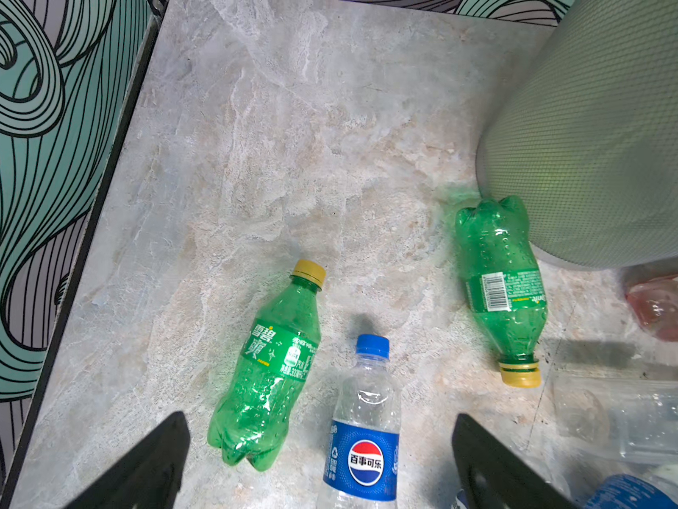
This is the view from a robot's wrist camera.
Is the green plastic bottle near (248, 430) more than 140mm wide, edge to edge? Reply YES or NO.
NO
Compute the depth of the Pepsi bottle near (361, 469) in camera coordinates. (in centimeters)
approx. 21.0cm
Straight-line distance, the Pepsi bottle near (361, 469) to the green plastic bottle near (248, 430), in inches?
approx. 3.5in
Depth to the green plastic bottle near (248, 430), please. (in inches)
approx. 8.5in
